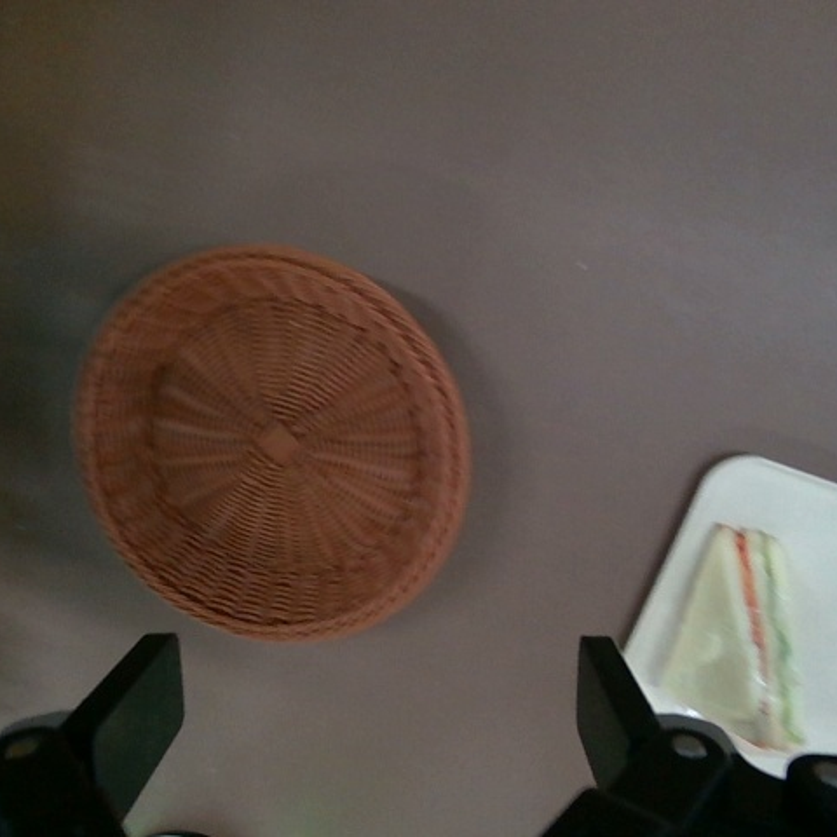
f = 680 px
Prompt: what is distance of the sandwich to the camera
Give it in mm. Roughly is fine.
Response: 459 mm

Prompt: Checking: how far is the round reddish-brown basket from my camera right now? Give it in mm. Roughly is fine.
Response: 517 mm

